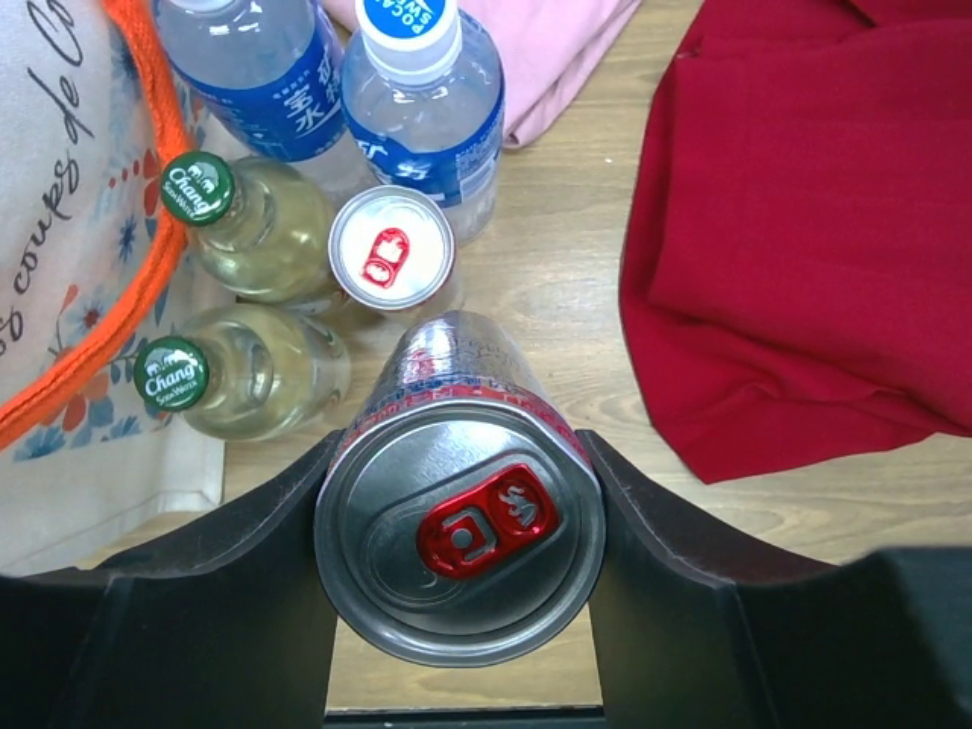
Is the left half of the image free of the green-capped bottle at (248, 371)? no
Scanning this photo from top to bottom, which of the green cap at (170, 363) or the Pocari Sweat bottle at (422, 69) do you reach last? the green cap
To centre the green-capped bottle at (248, 371) in the frame, would a left or right pan of the camera help? left
